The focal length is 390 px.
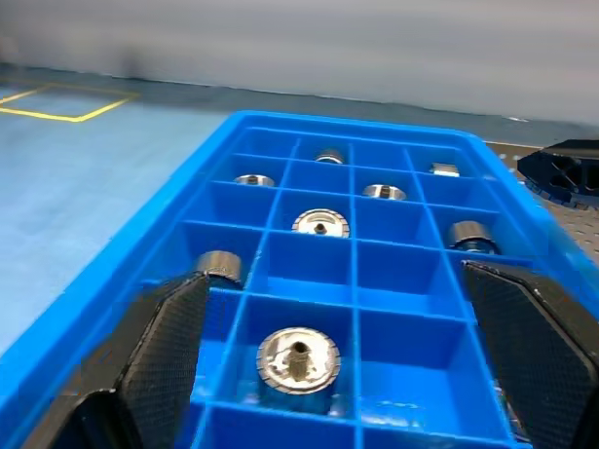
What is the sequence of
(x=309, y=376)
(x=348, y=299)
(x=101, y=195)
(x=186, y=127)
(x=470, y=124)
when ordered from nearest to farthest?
1. (x=309, y=376)
2. (x=348, y=299)
3. (x=101, y=195)
4. (x=186, y=127)
5. (x=470, y=124)

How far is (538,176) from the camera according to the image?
0.614 ft

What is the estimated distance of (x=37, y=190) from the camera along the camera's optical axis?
33.1 cm

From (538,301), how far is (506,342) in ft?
0.046

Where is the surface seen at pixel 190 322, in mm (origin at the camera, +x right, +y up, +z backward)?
(-25, -23, -89)

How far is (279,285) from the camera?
0.235m

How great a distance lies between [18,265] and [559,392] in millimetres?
288

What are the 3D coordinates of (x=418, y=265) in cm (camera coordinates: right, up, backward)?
(7.0, -2.4, -22.5)

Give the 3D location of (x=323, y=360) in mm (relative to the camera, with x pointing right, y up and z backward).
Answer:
(10, -58, -161)

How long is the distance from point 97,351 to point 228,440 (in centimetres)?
9.2

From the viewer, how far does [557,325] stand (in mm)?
69

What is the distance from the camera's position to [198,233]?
0.232 meters

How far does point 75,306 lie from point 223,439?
7.3 cm

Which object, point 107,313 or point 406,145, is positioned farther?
point 406,145

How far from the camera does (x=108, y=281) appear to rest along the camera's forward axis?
15.4cm

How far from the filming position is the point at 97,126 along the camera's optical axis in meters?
0.480

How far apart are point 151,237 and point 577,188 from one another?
19.9 centimetres

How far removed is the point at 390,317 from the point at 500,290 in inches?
3.64

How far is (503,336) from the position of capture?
8.6cm

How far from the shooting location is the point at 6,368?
0.378 ft

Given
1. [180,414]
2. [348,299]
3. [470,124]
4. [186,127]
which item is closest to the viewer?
[180,414]

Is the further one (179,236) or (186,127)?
(186,127)

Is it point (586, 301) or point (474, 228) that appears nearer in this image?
point (586, 301)
